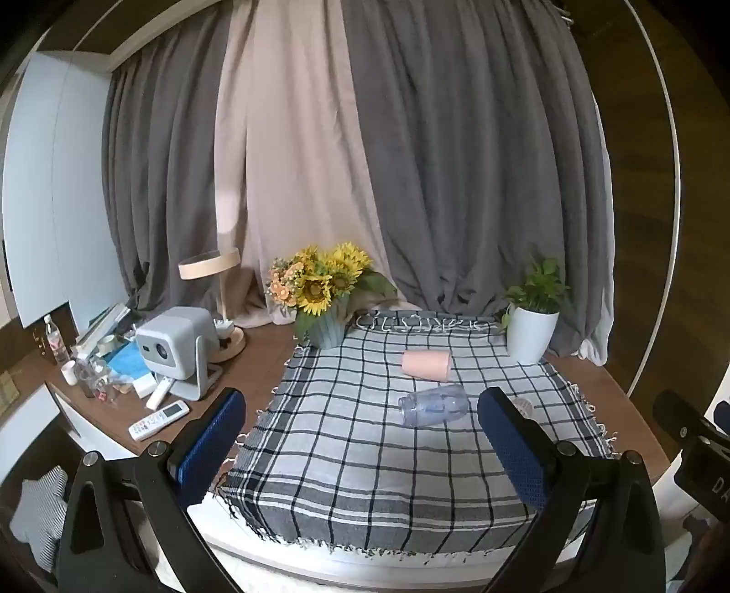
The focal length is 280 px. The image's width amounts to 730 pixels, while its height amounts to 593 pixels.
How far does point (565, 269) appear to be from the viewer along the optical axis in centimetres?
61.1

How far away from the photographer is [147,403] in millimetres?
497

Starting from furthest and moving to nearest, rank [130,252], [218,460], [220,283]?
[130,252] → [220,283] → [218,460]

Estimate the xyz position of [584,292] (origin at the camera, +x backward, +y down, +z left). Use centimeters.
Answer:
(-55.6, -4.4, -57.8)

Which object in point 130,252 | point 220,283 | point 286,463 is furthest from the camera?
point 130,252

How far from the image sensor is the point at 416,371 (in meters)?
0.606

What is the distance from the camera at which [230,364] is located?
0.689 metres

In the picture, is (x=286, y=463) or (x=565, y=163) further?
(x=565, y=163)

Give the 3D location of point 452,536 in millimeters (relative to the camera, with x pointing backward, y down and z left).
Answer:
(-293, 332, -132)

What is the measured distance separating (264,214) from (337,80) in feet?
1.500

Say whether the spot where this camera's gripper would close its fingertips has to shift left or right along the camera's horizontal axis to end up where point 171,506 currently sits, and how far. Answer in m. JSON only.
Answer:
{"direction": "left", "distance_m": 0.047}

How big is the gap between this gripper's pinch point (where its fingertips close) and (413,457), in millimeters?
367

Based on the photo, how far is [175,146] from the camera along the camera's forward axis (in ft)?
2.097

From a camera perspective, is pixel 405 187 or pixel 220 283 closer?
pixel 405 187

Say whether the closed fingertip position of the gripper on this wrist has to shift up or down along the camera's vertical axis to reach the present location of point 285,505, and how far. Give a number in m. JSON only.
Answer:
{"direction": "down", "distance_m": 0.258}

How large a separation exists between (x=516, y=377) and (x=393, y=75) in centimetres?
81.1

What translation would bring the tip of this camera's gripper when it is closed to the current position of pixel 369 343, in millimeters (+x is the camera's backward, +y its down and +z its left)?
(-649, 59, -21)

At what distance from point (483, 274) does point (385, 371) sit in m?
0.372

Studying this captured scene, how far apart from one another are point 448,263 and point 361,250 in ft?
0.821

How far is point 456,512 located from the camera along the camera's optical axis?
0.308 m

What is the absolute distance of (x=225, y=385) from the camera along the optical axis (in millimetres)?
609

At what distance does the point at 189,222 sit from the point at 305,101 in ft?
1.743

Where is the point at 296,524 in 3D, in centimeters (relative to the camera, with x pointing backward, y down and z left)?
(-33.0, 33.4, 10.2)

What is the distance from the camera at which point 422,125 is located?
58.7 centimetres

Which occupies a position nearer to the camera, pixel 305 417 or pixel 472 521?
pixel 472 521

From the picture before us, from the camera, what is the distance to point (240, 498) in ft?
1.091

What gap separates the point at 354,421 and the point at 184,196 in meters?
0.849
